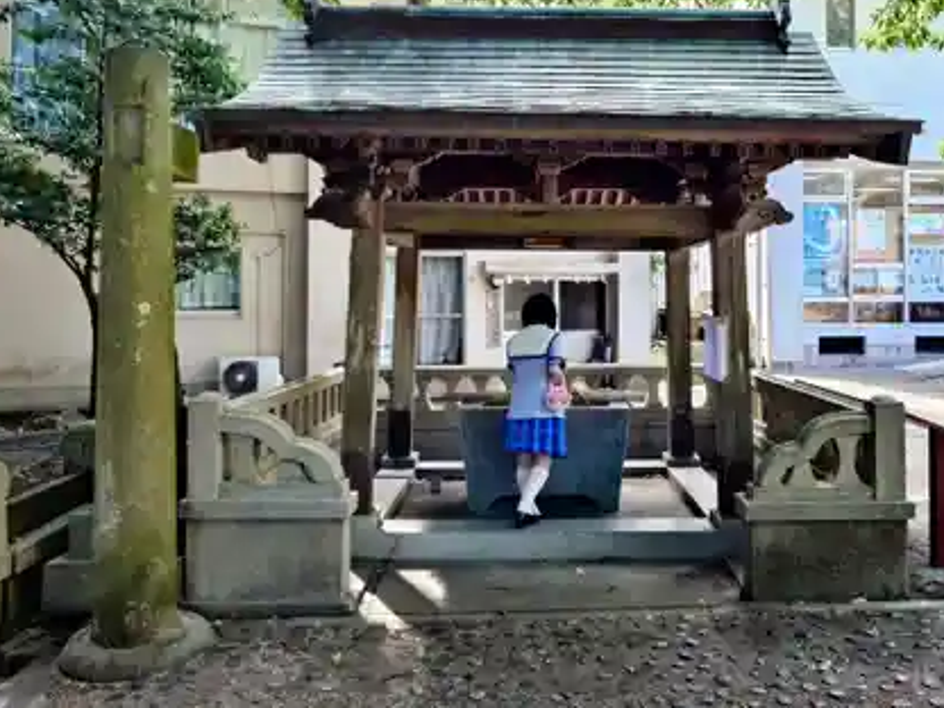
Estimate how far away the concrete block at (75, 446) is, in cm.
642.6
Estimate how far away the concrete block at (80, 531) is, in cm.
539.8
